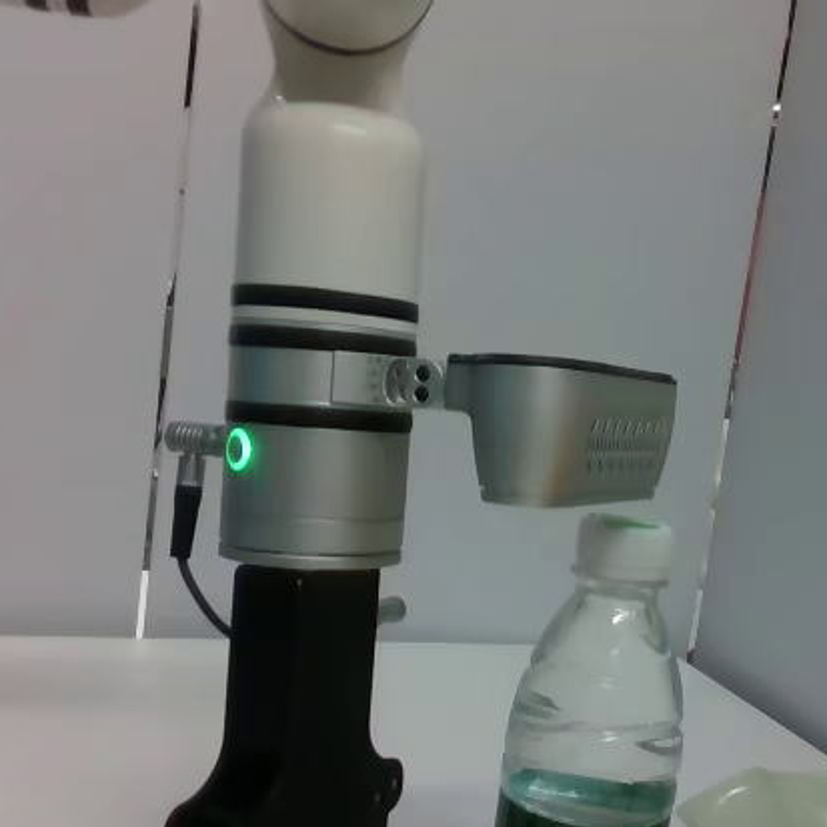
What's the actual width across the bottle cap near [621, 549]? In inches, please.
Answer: 0.8
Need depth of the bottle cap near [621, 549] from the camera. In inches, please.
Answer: 15.5
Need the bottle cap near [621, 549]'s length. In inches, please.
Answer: 1.2
